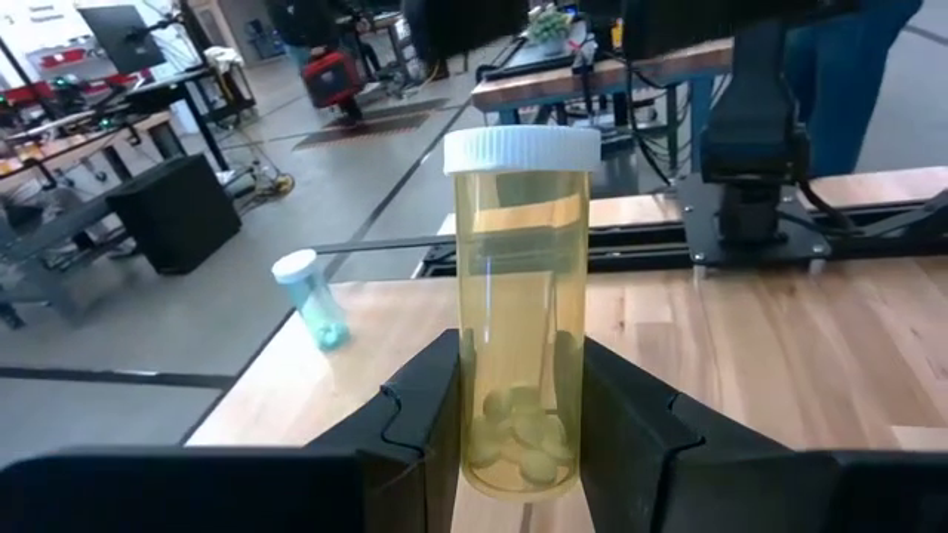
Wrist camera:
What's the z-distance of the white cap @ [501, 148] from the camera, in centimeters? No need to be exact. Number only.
8
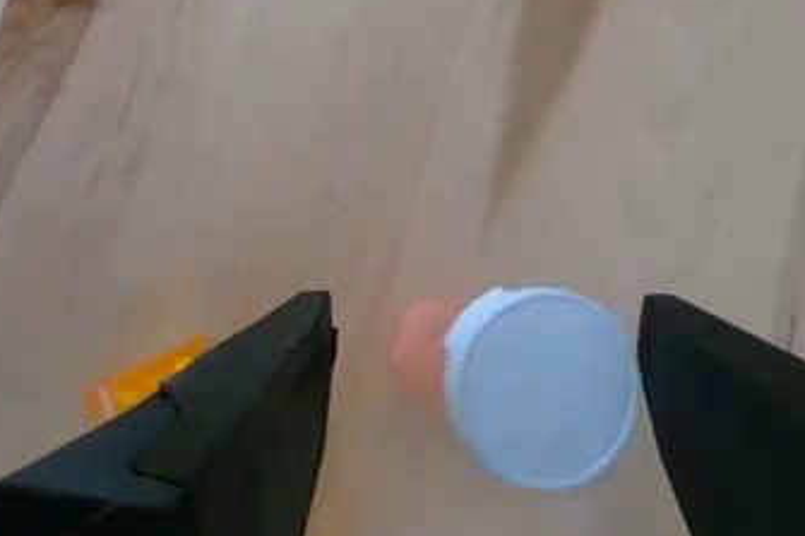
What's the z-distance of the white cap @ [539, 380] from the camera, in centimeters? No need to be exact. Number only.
9
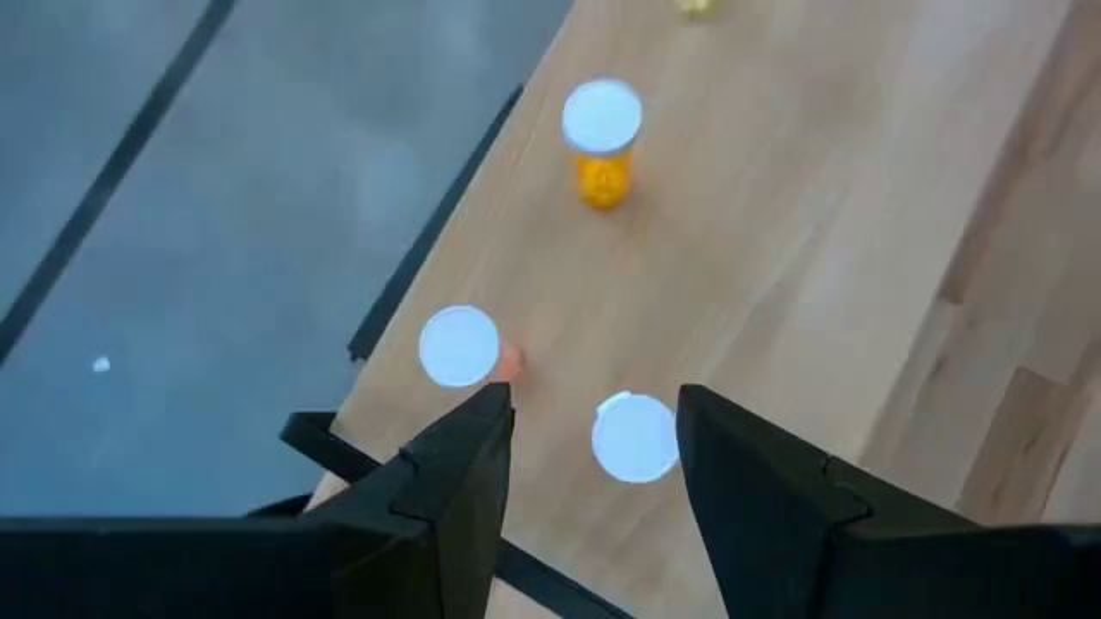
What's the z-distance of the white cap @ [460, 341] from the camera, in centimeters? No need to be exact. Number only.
18
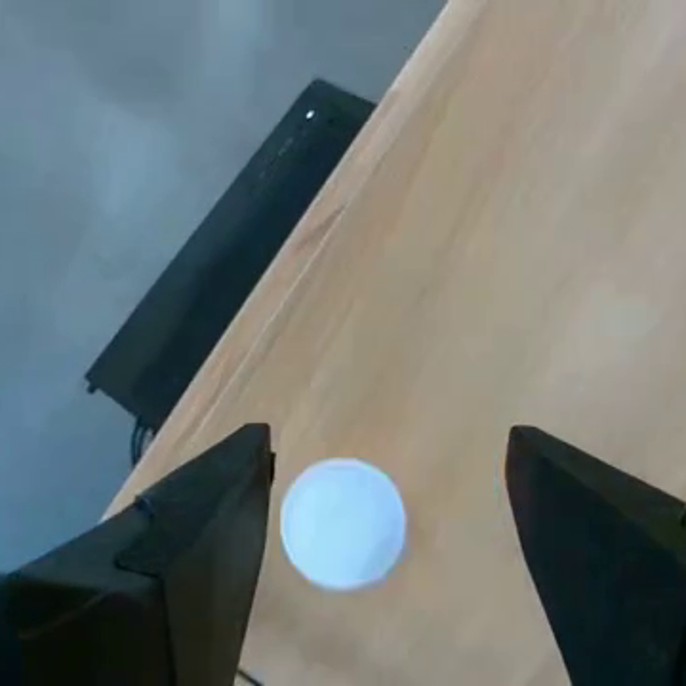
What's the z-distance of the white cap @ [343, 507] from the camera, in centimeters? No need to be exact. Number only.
13
